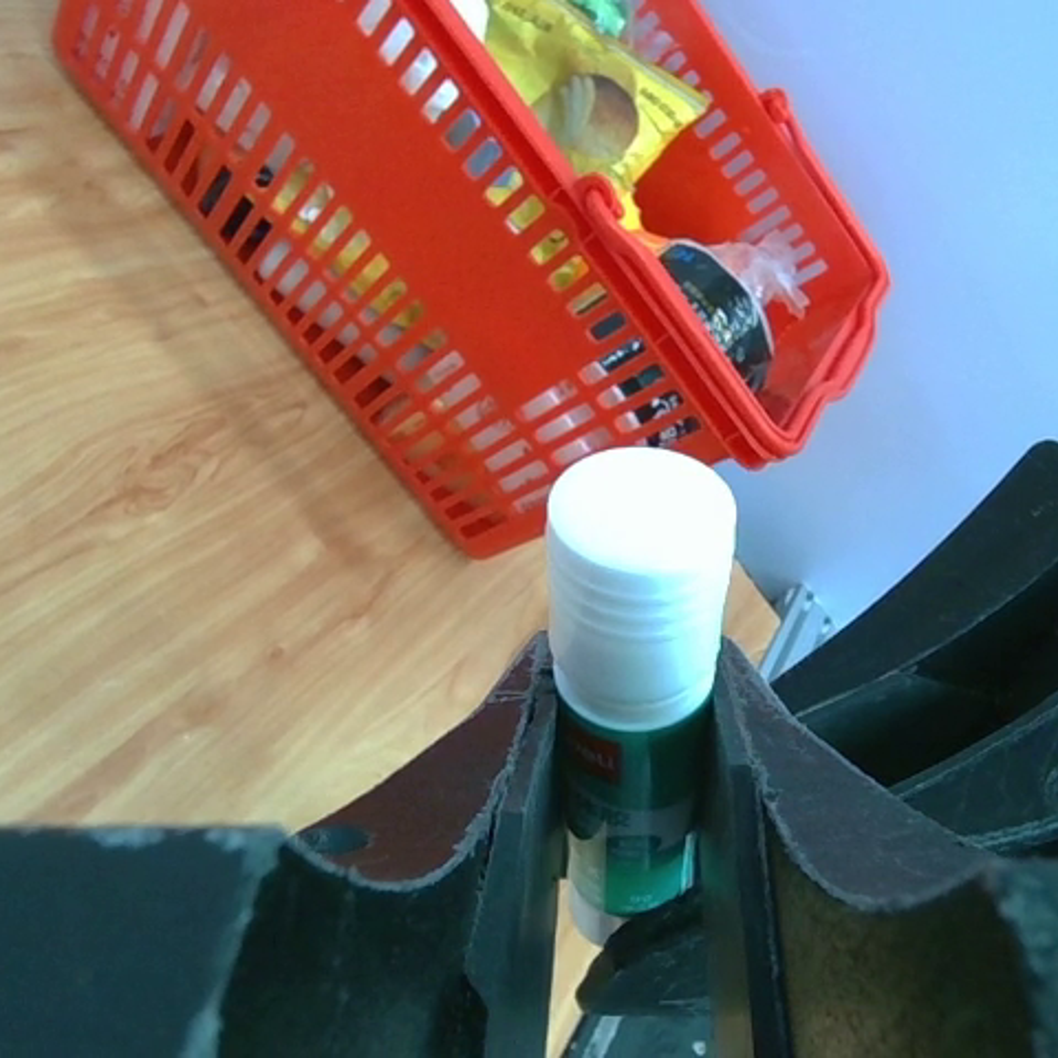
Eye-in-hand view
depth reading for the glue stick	0.10 m
